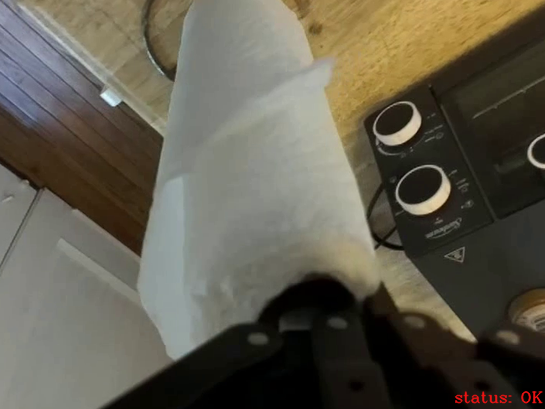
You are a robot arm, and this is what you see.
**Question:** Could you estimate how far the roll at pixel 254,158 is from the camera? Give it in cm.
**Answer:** 16.5 cm.

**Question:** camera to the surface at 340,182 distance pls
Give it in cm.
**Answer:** 16.3 cm.

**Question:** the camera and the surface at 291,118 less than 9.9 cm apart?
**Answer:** No.

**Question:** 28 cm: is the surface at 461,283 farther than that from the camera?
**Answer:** Yes.

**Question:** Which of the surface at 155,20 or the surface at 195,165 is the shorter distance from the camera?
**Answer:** The surface at 195,165.

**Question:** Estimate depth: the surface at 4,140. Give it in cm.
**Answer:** 173.0 cm.

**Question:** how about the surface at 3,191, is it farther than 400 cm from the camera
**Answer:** No.

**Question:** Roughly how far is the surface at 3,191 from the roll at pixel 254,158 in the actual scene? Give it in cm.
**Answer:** 176.2 cm.

